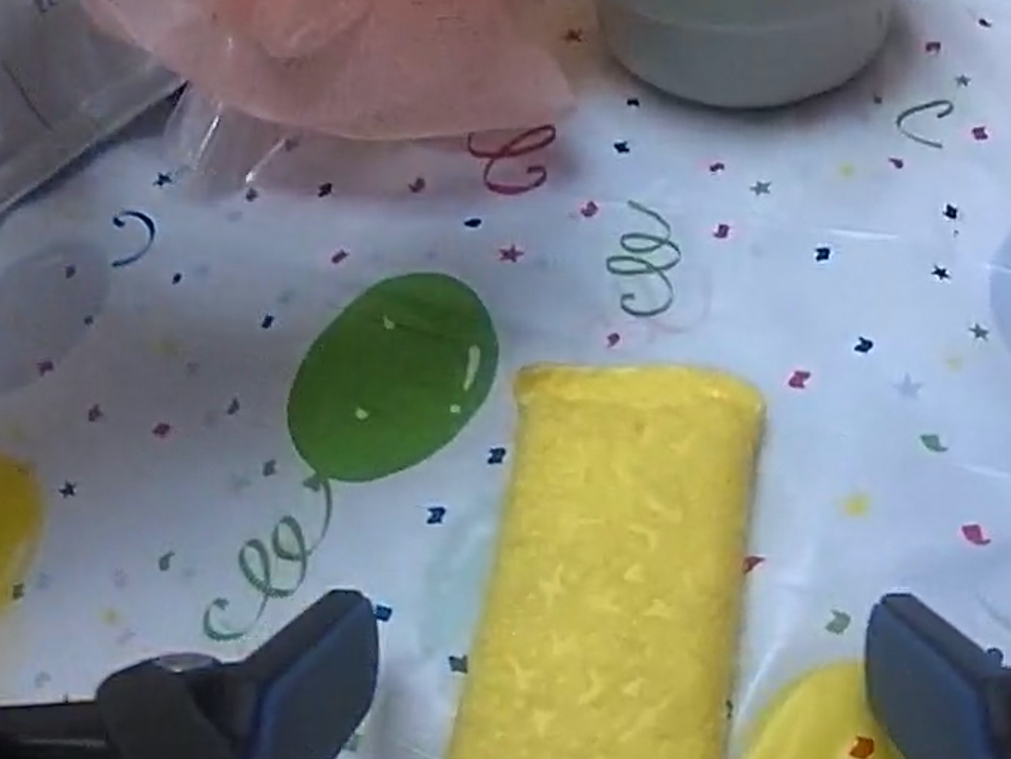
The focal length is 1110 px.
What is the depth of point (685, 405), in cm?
18.3
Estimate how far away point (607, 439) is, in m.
0.179
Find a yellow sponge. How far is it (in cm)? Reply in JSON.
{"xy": [587, 740], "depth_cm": 15.0}
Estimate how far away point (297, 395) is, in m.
0.211
